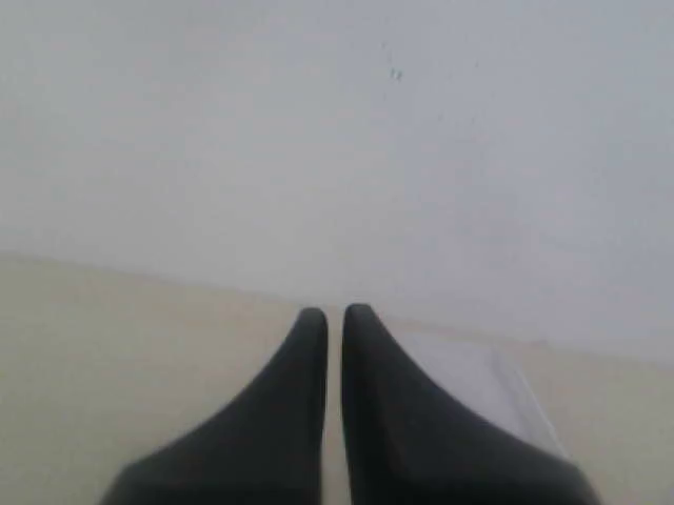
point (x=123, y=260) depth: 723 mm
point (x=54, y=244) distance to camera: 717 mm
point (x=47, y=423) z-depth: 456 mm
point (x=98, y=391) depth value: 507 mm
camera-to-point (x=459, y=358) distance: 685 mm
